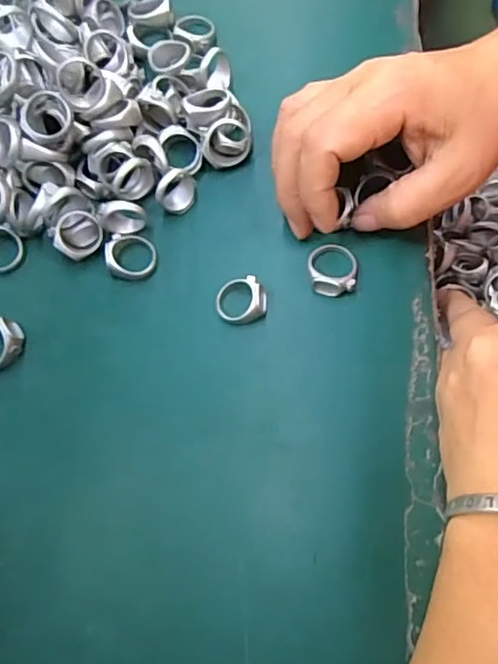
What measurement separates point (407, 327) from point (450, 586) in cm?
12.0

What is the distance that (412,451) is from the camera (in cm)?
24.6

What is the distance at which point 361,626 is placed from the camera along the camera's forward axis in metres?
0.228

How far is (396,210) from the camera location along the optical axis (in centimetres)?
25.5

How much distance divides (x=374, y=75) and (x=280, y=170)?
0.189ft

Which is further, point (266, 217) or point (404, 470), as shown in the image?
point (266, 217)

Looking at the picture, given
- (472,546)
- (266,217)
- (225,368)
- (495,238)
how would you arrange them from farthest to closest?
(495,238) > (266,217) > (225,368) > (472,546)

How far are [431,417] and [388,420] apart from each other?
0.066 feet

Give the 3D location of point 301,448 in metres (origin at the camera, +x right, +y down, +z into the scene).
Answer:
(0.025, 0.054, 0.253)

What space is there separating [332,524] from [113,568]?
0.100 metres

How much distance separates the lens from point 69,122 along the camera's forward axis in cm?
29.4

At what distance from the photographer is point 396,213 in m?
0.255

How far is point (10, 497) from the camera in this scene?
0.868 feet

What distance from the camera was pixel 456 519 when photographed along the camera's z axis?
202mm

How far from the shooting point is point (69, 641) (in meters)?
0.240

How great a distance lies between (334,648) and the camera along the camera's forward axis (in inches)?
8.87

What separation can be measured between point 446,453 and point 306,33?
0.833 ft

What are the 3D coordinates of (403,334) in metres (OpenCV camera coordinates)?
(0.075, 0.002, 0.264)

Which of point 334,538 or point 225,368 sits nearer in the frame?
point 334,538

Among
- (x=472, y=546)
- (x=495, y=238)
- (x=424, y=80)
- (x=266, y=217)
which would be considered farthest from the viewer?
(x=495, y=238)

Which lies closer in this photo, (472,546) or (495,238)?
(472,546)

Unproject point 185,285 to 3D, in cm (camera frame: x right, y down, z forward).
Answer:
(-3.1, -2.3, 28.7)

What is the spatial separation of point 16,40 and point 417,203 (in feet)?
0.745
